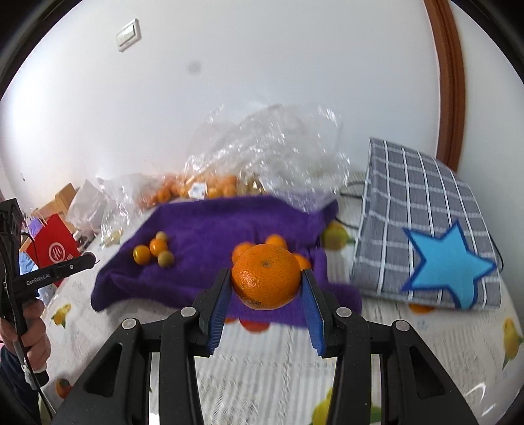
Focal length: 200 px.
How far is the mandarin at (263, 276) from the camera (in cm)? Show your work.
Physical size ~ 3.8 cm
Opposite edges: (231, 275), (300, 278)
Size in the image = sqrt((300 - 231)**2 + (278 - 275)**2) = 69 px
Distance = focal length * physical size / size in the image = 200 * 3.8 / 69 = 11.0 cm
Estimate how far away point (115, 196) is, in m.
0.391
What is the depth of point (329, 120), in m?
0.255
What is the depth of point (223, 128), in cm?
44.7
